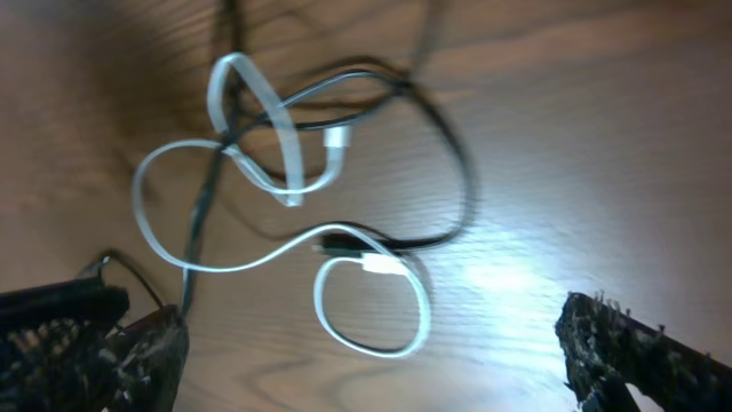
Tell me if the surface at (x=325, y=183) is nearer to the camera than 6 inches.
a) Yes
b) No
b
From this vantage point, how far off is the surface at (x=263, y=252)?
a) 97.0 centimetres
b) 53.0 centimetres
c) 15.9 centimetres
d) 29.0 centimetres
d
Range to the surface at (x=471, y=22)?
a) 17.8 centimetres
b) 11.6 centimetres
a
